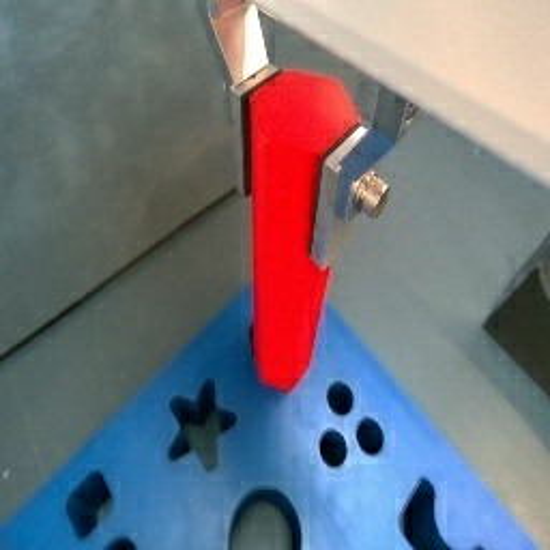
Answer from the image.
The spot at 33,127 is 92 mm above the table.
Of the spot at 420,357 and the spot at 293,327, the spot at 420,357 is lower.
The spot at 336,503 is 50 mm above the table.
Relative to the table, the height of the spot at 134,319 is 0 mm.
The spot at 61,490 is 49 mm above the table.
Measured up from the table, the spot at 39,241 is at 44 mm.
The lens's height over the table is 273 mm.
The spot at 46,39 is 124 mm above the table.
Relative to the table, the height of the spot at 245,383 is 50 mm.
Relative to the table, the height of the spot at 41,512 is 49 mm.
